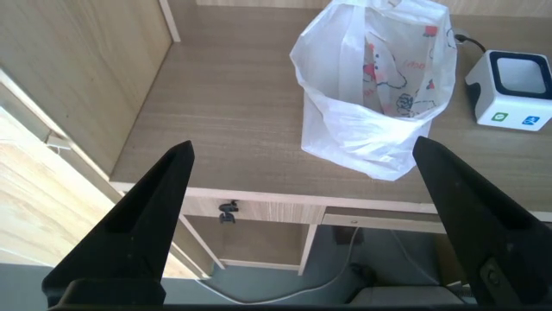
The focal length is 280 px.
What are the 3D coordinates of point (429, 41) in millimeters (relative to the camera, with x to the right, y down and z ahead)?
(259, -203, 475)

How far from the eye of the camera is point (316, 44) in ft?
1.600

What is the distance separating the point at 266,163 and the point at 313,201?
3.29 inches

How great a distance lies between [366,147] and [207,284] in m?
0.819

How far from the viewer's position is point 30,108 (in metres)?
0.283

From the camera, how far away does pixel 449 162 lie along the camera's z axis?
101mm

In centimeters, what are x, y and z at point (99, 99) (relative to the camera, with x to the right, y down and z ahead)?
(-22.4, -8.3, 37.2)

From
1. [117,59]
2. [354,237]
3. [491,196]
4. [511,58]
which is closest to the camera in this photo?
[491,196]

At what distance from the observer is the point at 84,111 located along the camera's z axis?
348 mm

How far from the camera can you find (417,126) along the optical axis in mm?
332

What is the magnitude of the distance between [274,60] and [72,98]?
32.8cm

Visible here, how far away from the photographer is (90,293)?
6.3cm

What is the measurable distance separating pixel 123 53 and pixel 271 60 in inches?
9.60

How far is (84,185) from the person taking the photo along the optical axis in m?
0.385

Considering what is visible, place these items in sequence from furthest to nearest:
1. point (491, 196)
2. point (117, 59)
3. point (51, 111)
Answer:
point (117, 59)
point (51, 111)
point (491, 196)

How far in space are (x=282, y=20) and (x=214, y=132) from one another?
0.321 metres

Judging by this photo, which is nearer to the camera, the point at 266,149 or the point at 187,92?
the point at 266,149

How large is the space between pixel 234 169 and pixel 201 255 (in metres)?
0.520

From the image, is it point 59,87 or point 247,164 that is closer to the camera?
point 59,87

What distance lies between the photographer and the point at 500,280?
0.254 feet

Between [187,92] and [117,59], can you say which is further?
[187,92]

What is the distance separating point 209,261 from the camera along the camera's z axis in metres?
0.919

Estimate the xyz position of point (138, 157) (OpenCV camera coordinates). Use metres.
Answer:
(-0.196, -0.009, 0.420)
